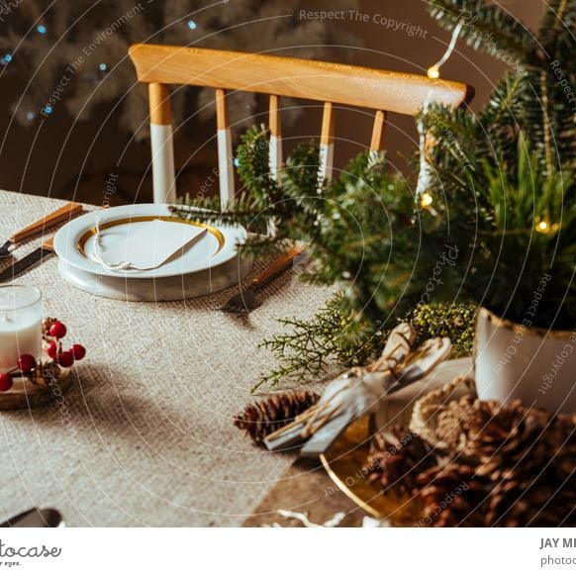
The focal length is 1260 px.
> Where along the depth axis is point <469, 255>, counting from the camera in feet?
3.9
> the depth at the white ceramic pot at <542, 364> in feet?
3.9
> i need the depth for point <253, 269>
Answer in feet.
5.5
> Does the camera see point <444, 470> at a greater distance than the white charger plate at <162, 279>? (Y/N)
N
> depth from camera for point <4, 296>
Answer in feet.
4.5
